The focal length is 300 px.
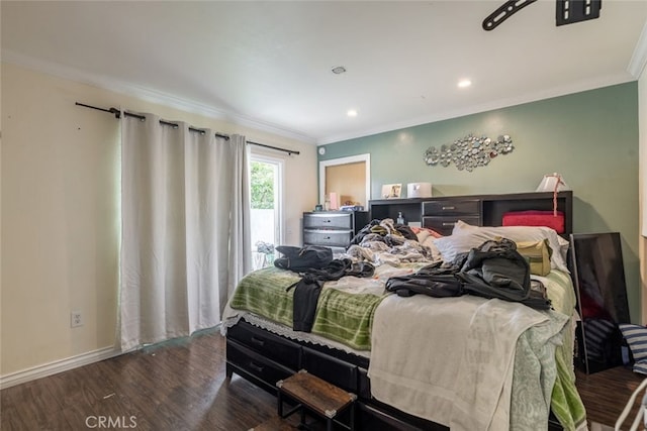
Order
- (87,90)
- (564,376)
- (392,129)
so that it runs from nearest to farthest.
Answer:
(564,376) < (87,90) < (392,129)

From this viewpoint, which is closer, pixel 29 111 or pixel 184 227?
pixel 29 111

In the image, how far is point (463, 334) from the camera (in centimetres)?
129

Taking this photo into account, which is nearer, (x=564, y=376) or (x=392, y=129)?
(x=564, y=376)

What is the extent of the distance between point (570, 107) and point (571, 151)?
0.45 metres

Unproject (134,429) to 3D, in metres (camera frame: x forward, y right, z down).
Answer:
(1.84, -1.15, 1.31)

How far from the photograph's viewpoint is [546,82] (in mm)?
2971

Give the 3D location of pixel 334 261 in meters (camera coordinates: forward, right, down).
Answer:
(2.31, 0.08, 0.36)

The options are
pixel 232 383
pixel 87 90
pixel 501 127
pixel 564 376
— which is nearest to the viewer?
pixel 564 376

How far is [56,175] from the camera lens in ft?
8.45

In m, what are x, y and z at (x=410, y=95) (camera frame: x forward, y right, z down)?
(3.27, 0.95, -1.31)

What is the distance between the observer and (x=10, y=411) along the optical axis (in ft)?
6.62

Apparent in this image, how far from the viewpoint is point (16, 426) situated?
1872 mm

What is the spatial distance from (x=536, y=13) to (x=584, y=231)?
7.26 ft

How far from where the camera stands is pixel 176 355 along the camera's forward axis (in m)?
2.80

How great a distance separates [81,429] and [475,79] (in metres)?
4.07

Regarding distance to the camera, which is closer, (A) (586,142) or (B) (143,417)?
(B) (143,417)

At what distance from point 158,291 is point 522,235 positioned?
341 centimetres

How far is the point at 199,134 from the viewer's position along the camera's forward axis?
3486 millimetres

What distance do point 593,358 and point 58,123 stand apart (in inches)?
193

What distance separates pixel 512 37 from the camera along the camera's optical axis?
2213mm

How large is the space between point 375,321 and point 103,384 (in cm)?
226

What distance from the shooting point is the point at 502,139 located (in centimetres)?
345
